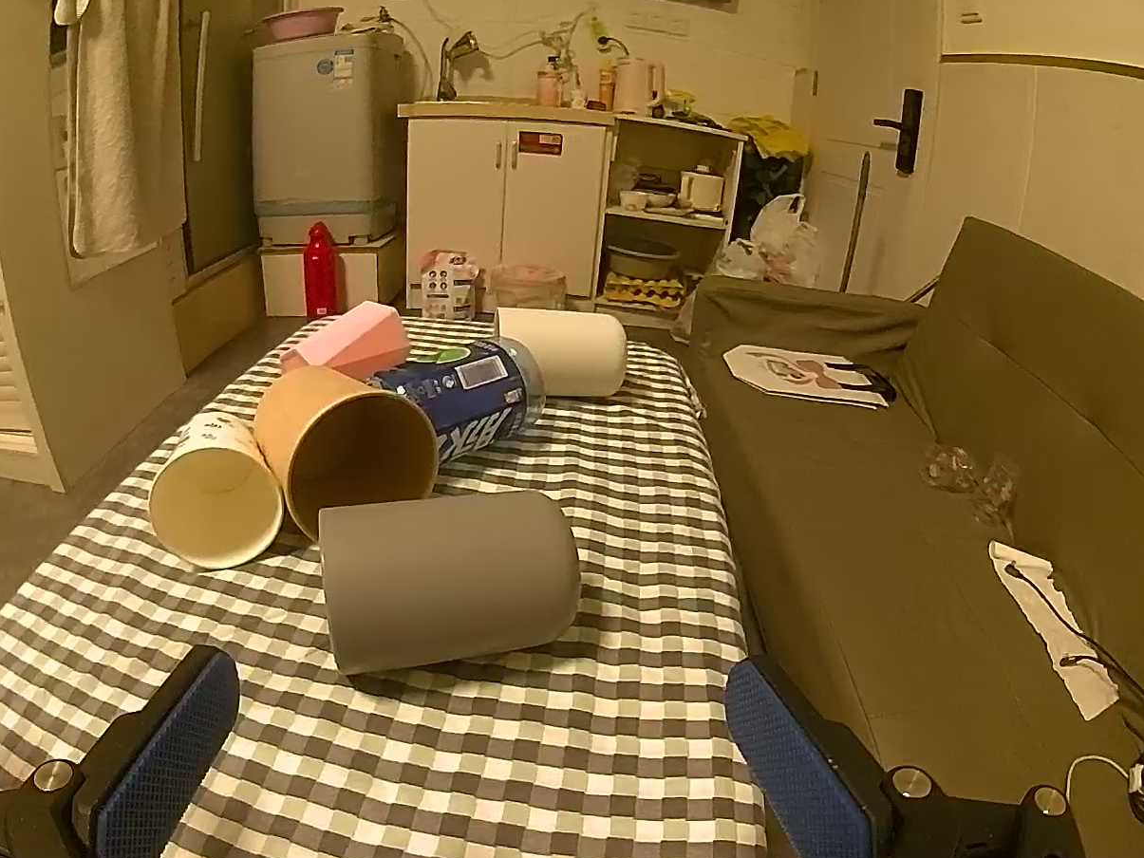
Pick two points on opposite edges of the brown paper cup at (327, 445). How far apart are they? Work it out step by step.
True size ≈ 8.1 cm
Opposite edges: (271, 467), (421, 410)
Apparent size = √((421 − 271)² + (467 − 410)²) = 160 px
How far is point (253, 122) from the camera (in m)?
1.68
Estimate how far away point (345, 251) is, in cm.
193.6
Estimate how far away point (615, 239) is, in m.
2.05
